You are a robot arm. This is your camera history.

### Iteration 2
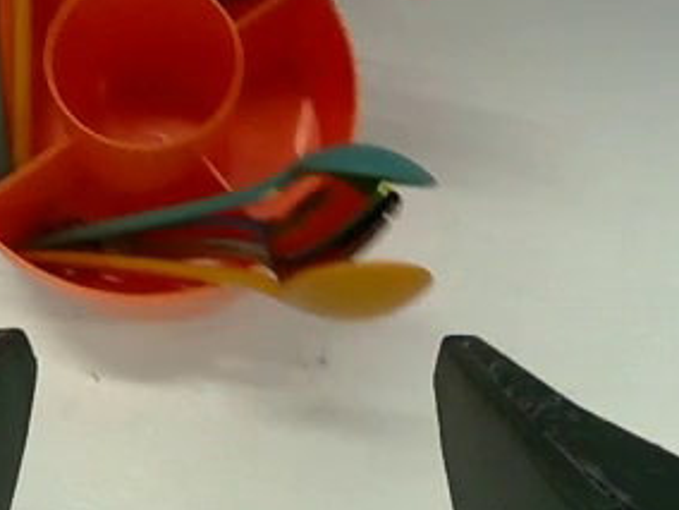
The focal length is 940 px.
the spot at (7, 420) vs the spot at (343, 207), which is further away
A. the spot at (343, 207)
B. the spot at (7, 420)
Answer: A
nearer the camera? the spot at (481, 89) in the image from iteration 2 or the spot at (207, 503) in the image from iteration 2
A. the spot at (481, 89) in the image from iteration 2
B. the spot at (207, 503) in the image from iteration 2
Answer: B

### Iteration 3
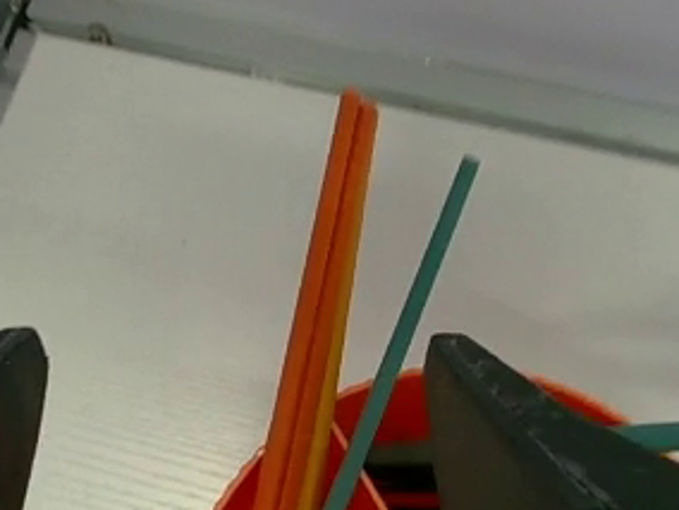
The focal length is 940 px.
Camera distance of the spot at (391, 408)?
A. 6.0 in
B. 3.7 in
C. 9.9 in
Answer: C

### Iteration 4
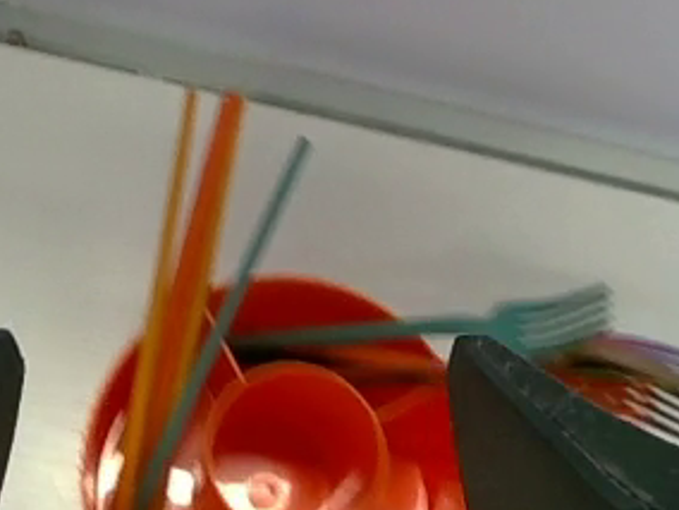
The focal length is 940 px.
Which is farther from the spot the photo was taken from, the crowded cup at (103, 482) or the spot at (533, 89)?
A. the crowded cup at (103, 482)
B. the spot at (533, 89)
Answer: B
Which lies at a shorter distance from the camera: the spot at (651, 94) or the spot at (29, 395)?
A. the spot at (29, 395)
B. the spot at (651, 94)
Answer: A

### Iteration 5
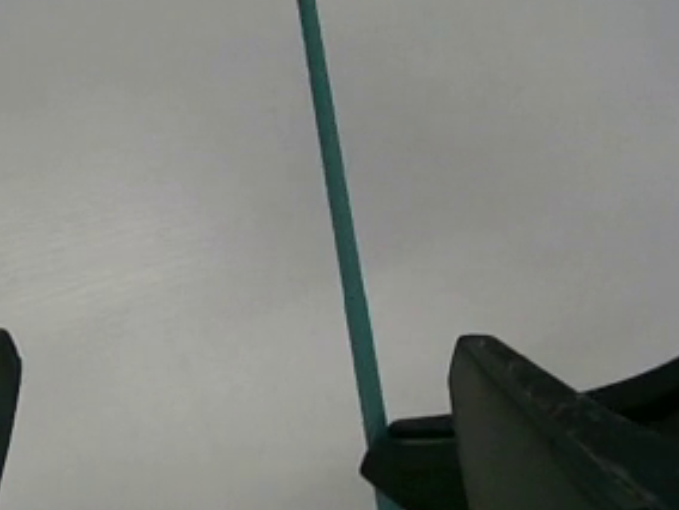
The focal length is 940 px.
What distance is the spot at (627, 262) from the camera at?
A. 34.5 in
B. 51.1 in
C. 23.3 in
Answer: C
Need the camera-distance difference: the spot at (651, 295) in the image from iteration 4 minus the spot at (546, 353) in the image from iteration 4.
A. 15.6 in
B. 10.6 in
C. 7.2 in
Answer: C
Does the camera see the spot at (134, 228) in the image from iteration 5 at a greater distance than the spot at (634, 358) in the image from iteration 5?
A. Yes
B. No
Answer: B
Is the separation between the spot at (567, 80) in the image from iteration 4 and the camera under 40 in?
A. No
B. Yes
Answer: B
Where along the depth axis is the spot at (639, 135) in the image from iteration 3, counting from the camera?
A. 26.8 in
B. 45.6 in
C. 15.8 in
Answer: C
